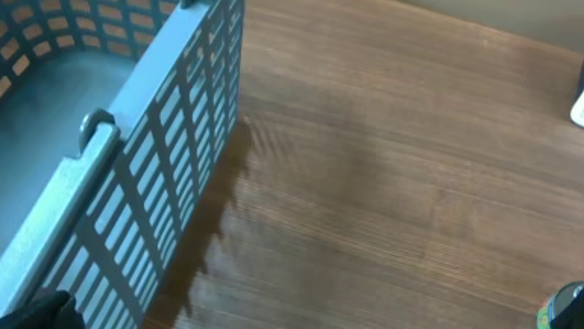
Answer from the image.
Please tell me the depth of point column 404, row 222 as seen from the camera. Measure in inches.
Roughly 19.5 in
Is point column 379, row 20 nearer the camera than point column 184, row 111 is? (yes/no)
No
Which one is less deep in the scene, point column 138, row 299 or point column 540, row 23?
Point column 138, row 299
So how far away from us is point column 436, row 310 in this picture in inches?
Roughly 17.6 in
